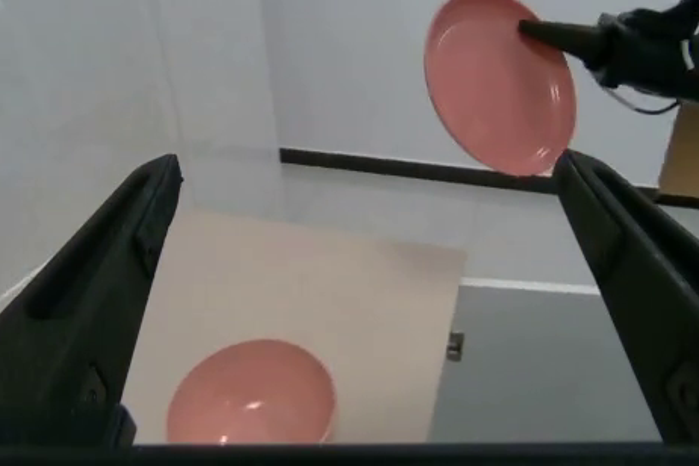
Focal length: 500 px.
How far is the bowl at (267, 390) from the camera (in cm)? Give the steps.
Physical size ≈ 14.2 cm
Endpoints: (175, 392), (332, 390)
Size in pixels = √((332 − 175)² + (392 − 390)²) = 157 px
Depth = focal length × physical size ÷ size in pixels = 500 × 14.2 ÷ 157 = 45.2 cm
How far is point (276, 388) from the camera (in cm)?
49.4
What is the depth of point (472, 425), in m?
0.813
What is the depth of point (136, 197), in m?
0.110
